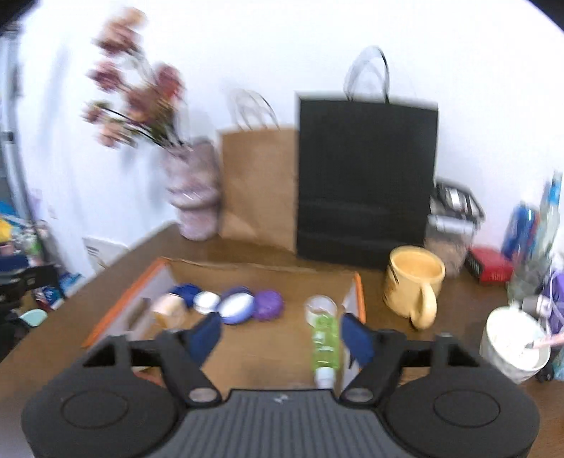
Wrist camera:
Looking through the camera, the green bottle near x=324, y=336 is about 32.1 cm away.
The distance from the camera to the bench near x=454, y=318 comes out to 35.5 cm.
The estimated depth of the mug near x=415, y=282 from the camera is 34.5 cm.
